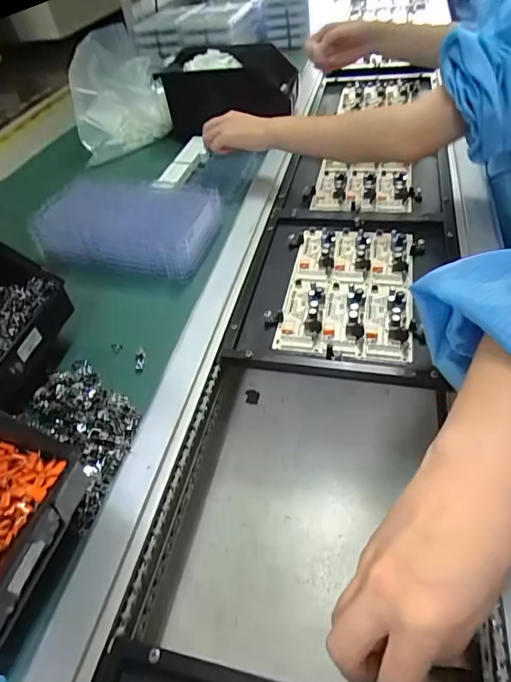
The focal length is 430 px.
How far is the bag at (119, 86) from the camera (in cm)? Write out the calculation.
Edge pixels: (101, 27), (129, 153)
Physical size ≈ 23.0 cm
Size in pixels = √((129 - 101)² + (153 - 27)²) = 129 px
Distance from the camera = focal length · physical size / size in pixels = 430 · 23.0 / 129 = 76.7 cm
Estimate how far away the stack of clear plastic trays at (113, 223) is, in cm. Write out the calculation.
Edge pixels: (32, 216), (212, 244)
Physical size ≈ 24.3 cm
Size in pixels = √((212 - 32)² + (244 - 216)²) = 182 px
Distance from the camera = focal length · physical size / size in pixels = 430 · 24.3 / 182 = 57.4 cm
